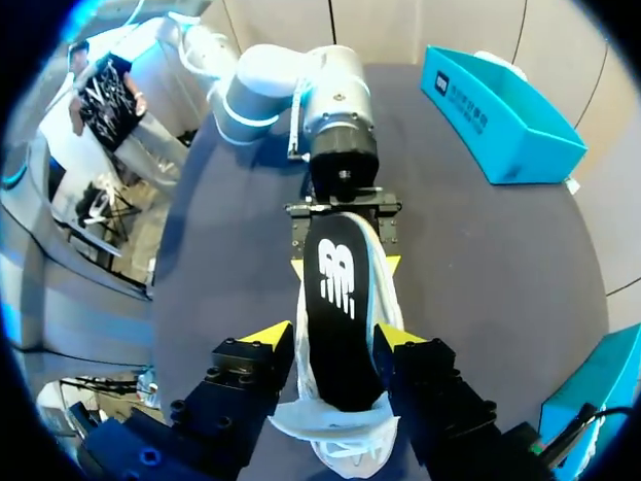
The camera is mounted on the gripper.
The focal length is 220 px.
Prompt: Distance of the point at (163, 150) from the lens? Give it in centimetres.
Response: 113.1 centimetres.

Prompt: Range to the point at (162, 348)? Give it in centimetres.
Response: 26.3 centimetres.

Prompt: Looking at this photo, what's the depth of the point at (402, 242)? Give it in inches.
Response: 11.0 inches.

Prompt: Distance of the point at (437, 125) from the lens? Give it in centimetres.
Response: 37.2 centimetres.

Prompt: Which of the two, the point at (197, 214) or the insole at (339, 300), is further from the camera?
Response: The point at (197, 214).

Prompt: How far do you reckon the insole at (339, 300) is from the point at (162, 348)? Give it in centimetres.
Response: 33.7 centimetres.

